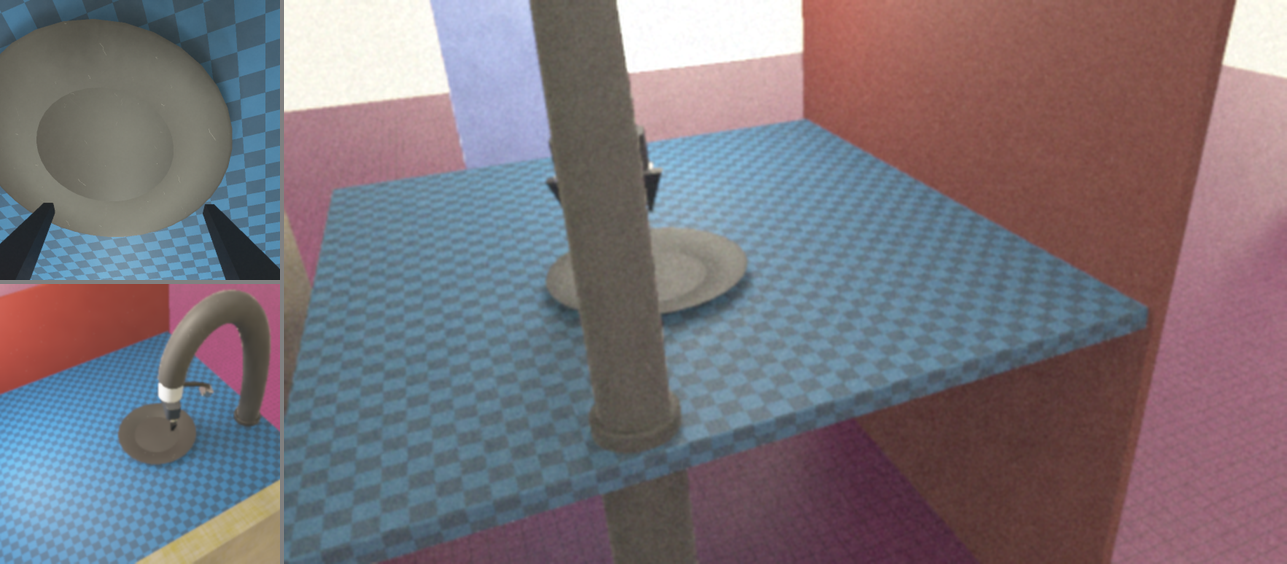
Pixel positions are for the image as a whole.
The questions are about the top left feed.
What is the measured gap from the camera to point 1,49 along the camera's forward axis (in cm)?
18.3

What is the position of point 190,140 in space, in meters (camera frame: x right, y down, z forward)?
(0.053, 0.000, 0.222)

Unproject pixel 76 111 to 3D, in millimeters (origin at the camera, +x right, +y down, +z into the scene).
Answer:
(-65, -29, 211)

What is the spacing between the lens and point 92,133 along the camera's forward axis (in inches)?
8.82

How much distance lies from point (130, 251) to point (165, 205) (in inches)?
5.35

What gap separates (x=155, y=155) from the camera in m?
0.239

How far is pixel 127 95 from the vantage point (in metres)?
0.202

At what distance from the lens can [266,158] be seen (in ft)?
0.806

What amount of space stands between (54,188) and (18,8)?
0.196 meters

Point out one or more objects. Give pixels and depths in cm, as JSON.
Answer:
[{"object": "plate", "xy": [103, 127], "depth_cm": 22.0}]

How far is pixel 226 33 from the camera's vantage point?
17.8cm

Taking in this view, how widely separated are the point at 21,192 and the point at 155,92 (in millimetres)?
206

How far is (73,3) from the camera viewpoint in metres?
0.166

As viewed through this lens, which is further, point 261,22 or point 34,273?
point 34,273

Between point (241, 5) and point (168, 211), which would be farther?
point (168, 211)

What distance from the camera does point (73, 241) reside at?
1.102 feet

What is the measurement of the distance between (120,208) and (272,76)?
0.228 m
